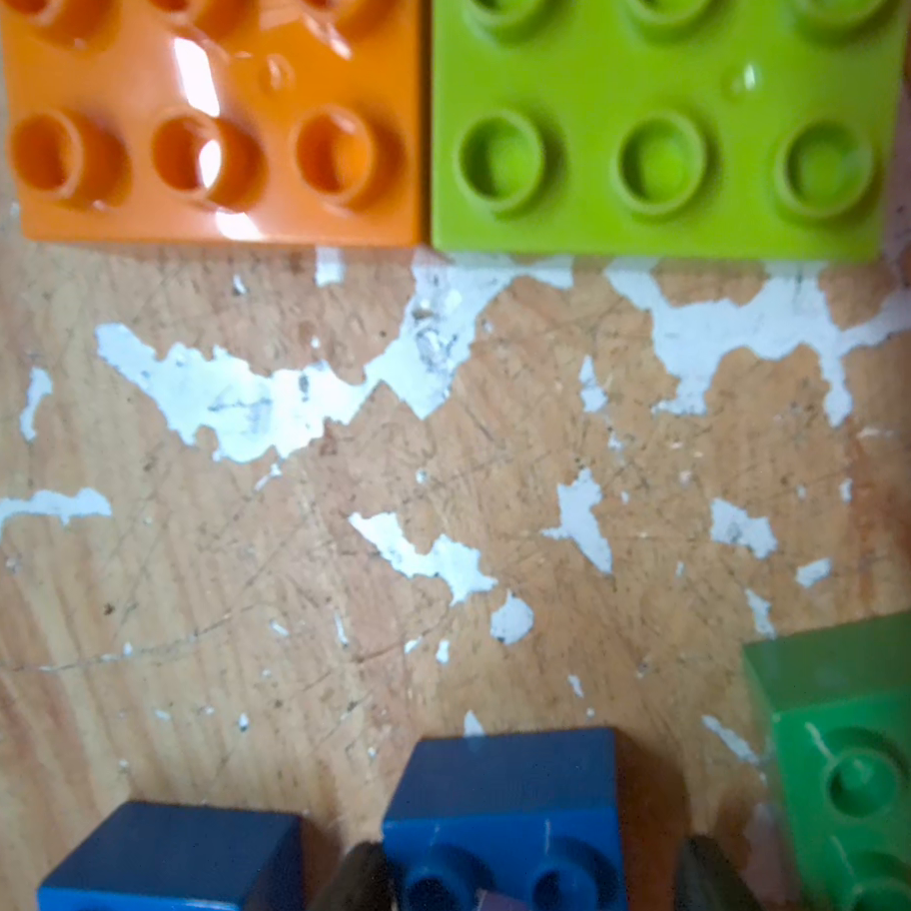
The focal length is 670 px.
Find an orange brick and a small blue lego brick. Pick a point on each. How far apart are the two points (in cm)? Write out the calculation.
Orange brick: pixel (211, 46), depth ≈ 7.3 cm
Small blue lego brick: pixel (504, 812), depth ≈ 8.6 cm
Gap across the image ≈ 8.9 cm
Depth gap = 8.6 - 7.3 = 1.3 cm
Total distance = √(gap across the image² + depth gap²) = √(8.9² + 1.3²) = 9.0 cm
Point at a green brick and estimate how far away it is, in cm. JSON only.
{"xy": [904, 703], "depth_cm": 7.9}
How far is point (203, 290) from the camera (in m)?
0.098
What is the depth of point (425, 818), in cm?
8.6
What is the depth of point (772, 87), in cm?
6.9
